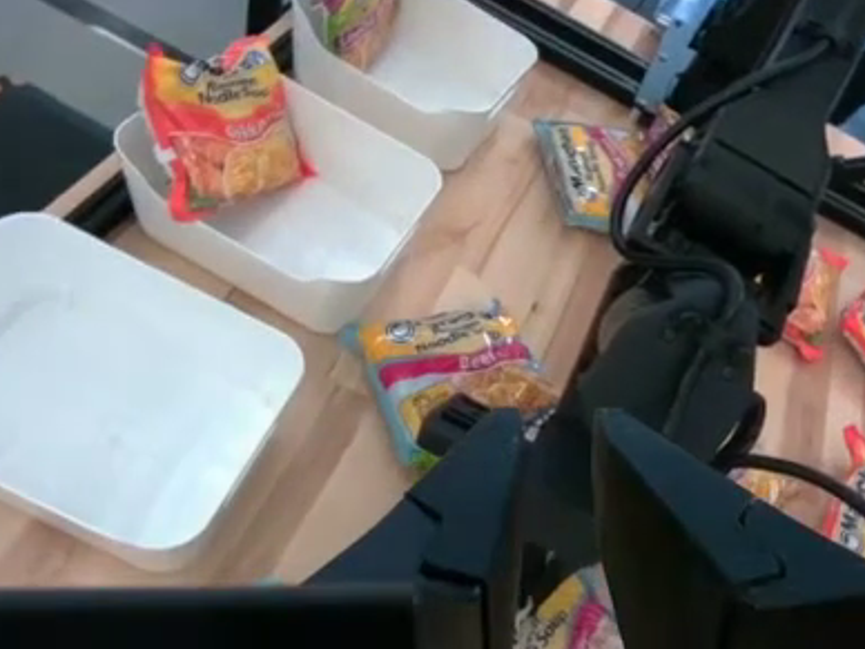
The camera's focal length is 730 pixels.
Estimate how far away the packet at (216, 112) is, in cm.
48.8
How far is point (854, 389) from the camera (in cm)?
67.5
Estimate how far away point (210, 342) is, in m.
0.459
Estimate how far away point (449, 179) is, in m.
0.663
